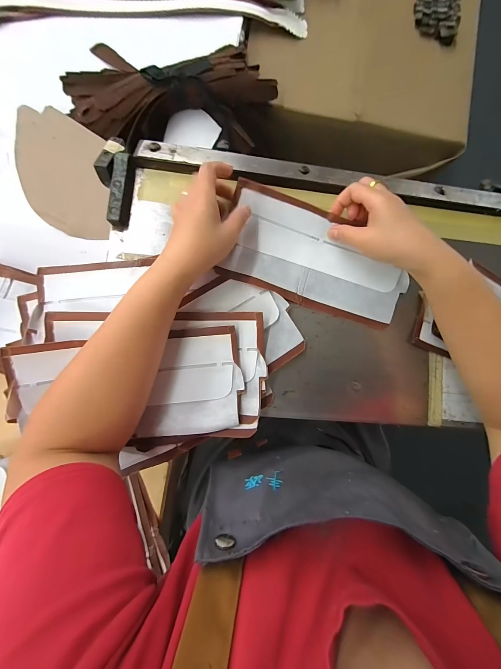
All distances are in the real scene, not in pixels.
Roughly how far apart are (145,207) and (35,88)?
364 millimetres

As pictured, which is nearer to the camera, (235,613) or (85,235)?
(235,613)

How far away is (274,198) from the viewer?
30.5 centimetres

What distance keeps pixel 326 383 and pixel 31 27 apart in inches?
29.32

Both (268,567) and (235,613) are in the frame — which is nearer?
(235,613)

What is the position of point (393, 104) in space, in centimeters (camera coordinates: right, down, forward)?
(27.2, -43.7, 49.9)

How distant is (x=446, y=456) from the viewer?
1.766ft

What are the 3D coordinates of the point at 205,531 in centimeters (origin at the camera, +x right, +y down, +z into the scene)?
(-3.3, 14.4, 19.3)

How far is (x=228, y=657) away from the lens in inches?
5.45

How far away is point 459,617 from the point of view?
0.495 ft

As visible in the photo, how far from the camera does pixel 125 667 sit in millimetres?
125

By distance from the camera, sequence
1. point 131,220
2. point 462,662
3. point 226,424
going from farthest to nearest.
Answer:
point 131,220
point 226,424
point 462,662

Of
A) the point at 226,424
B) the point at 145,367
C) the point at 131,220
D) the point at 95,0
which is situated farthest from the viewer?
the point at 95,0

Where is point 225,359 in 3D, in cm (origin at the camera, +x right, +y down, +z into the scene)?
(-2.8, 2.8, 29.1)

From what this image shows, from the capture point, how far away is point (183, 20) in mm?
458

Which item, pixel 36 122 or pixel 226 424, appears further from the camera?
pixel 36 122

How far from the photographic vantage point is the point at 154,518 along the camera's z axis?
1.336 ft

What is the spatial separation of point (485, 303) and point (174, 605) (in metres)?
0.332

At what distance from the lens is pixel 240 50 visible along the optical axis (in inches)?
17.88

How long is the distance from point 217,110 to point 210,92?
0.023 m

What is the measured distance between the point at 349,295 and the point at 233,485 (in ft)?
0.812

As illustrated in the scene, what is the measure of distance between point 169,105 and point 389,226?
40.5 centimetres

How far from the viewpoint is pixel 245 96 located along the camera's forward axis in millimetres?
433
